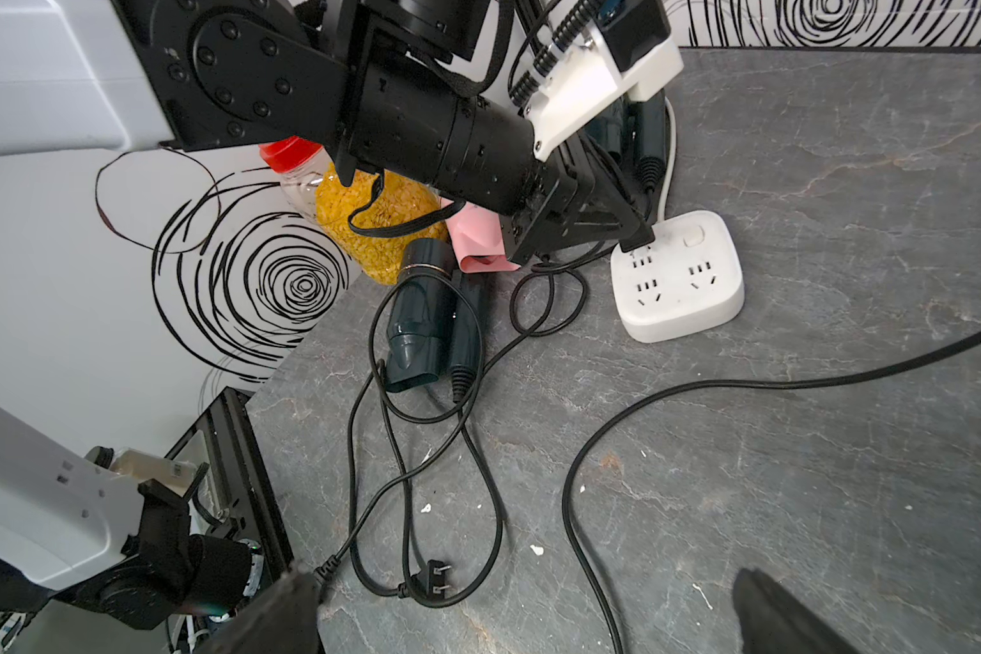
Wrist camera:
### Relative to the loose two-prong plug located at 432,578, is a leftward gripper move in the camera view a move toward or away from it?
toward

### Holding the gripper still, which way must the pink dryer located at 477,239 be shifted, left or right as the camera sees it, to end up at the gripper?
right

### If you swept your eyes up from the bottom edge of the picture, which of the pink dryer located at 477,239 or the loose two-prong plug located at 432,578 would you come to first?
the loose two-prong plug

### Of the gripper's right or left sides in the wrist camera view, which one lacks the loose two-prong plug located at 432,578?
right

